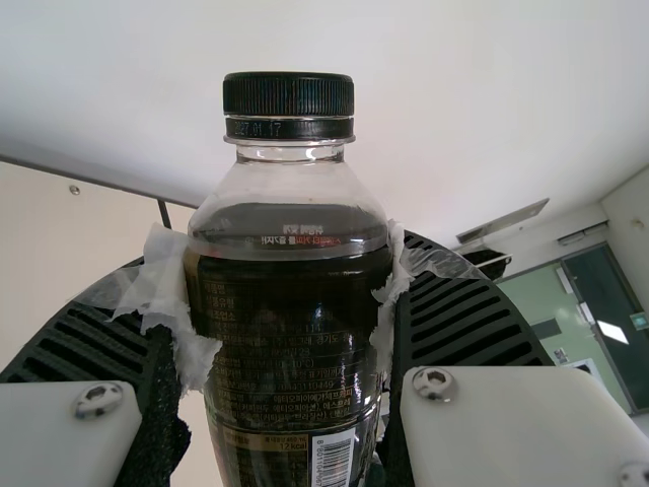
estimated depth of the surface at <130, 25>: 410 mm
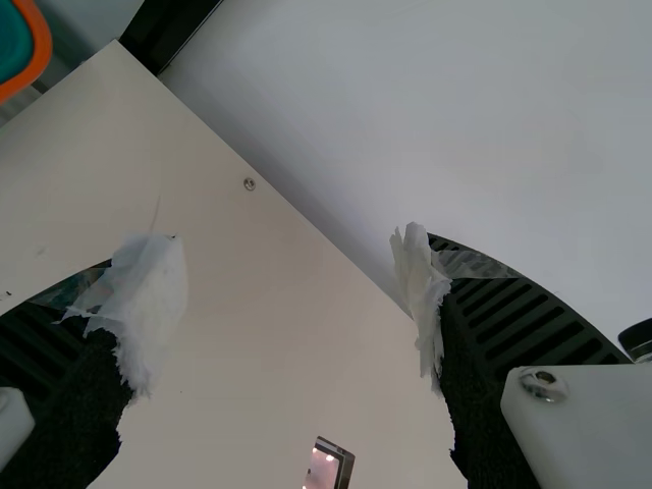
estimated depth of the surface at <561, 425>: 59 mm
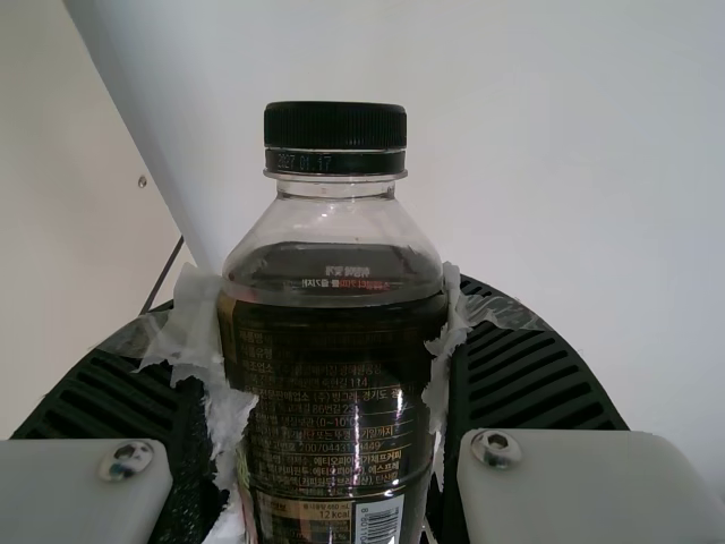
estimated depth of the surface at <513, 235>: 557 mm
